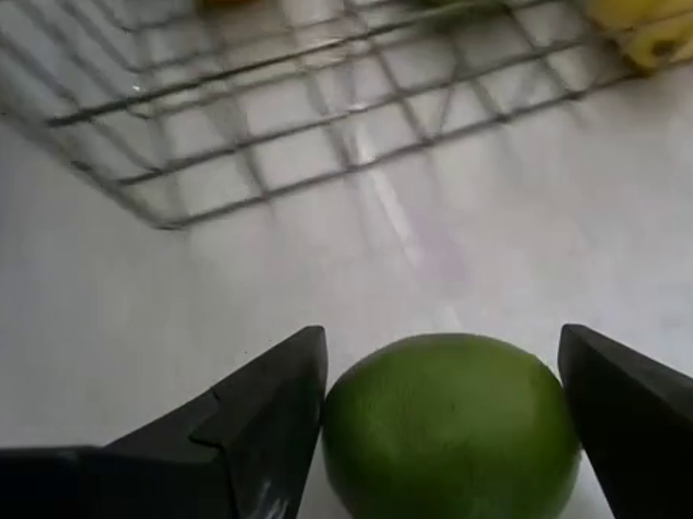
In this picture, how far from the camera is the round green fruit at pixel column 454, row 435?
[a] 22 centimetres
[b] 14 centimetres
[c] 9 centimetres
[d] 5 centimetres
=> [c]
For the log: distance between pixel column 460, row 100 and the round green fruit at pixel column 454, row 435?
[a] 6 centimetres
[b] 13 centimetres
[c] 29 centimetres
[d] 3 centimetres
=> [b]
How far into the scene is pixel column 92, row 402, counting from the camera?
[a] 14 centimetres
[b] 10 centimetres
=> [a]
